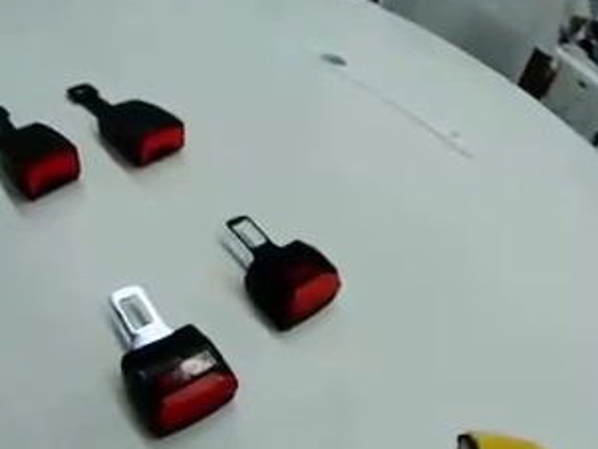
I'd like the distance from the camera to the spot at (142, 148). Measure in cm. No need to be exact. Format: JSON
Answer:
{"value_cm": 31}
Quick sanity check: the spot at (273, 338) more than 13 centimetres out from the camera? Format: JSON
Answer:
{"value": true}
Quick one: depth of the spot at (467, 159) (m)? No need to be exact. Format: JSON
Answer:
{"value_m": 0.52}
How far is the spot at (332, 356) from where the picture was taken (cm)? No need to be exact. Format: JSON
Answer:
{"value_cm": 26}
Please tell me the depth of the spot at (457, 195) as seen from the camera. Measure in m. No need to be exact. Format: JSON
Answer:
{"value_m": 0.44}
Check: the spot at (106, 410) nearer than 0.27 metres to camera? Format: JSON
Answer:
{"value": true}
